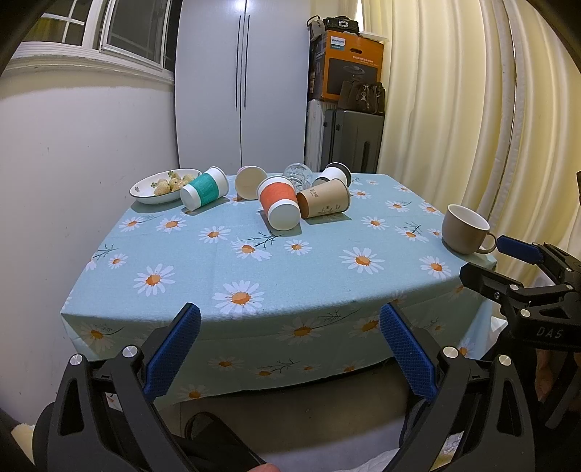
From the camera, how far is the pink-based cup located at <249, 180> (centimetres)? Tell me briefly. That's 46.5 cm.
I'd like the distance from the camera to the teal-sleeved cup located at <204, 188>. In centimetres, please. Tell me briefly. 42.3 cm or so.
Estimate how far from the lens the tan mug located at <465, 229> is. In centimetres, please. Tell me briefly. Approximately 30.8 cm.
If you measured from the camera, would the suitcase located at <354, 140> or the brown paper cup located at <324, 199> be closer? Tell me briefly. The closer one is the brown paper cup.
